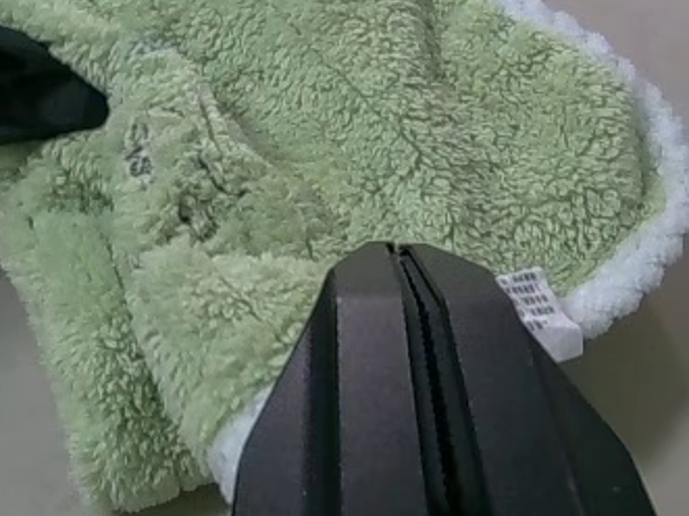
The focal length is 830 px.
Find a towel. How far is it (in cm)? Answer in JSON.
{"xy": [327, 88], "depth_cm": 17.5}
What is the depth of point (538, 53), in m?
0.173
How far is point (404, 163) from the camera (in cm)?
16.1
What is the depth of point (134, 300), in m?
0.142
